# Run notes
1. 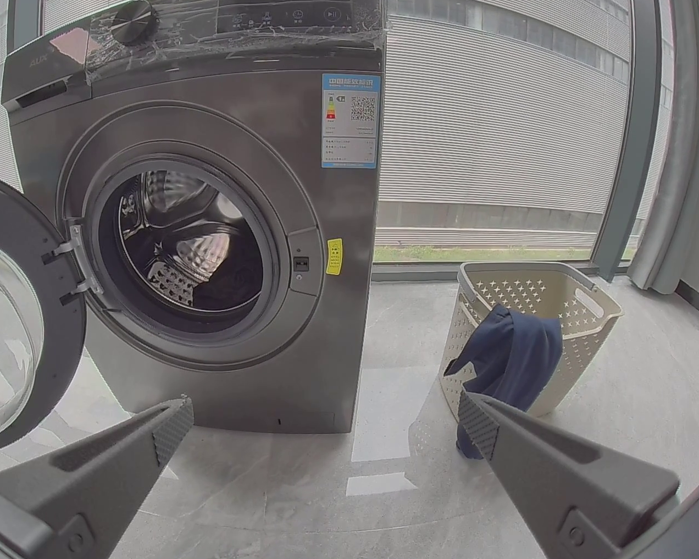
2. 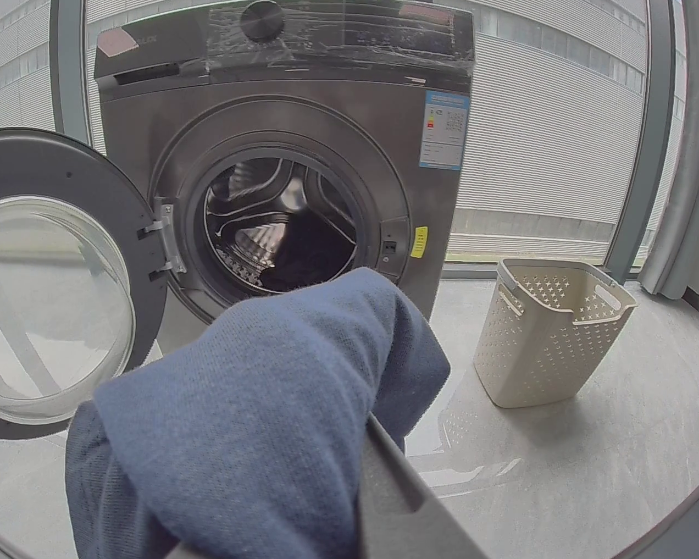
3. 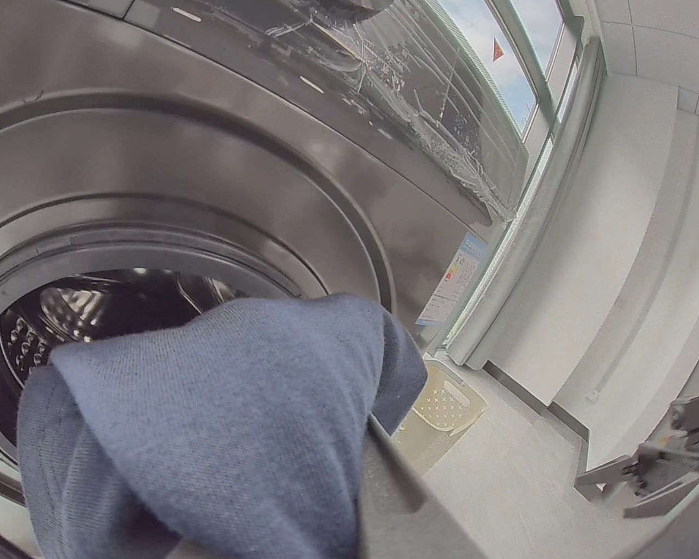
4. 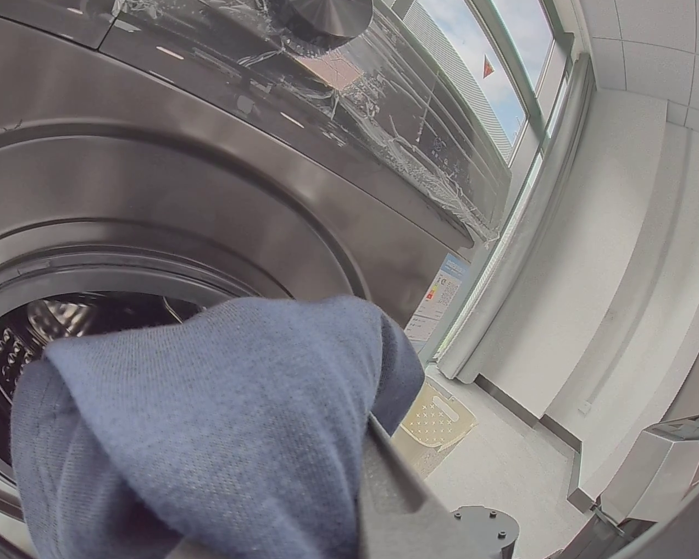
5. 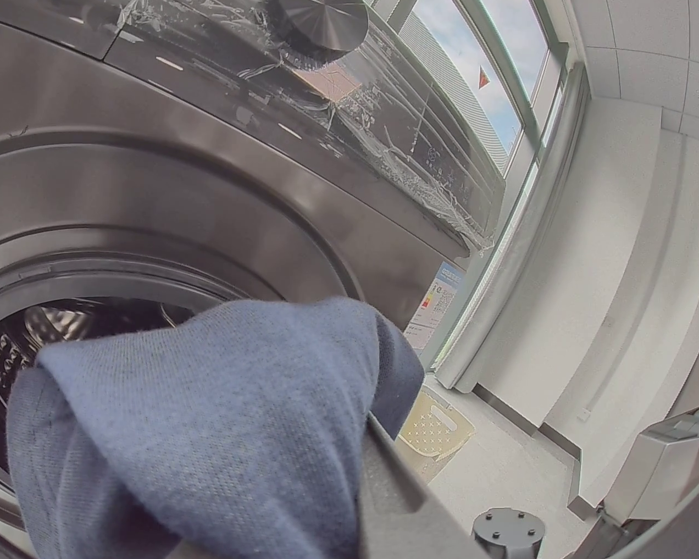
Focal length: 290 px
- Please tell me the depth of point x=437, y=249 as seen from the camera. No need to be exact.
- 11 inches
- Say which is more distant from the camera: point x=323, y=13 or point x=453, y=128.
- Point x=453, y=128
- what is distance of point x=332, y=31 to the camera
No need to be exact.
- 5 inches
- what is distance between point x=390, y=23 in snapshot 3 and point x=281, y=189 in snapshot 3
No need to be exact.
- 5 inches
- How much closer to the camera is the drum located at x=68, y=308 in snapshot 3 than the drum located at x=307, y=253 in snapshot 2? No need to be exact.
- 13 inches
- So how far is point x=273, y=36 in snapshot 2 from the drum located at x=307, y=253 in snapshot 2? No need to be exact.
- 18 inches
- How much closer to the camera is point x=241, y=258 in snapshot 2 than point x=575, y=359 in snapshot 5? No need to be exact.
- 42 inches
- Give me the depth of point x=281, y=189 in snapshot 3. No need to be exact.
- 6 inches
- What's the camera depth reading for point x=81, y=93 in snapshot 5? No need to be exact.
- 3 inches
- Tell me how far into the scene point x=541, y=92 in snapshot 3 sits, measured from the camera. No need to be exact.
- 60 inches
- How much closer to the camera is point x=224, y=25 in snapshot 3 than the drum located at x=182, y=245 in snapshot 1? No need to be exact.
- 20 inches
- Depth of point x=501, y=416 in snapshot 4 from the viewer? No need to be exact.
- 74 inches
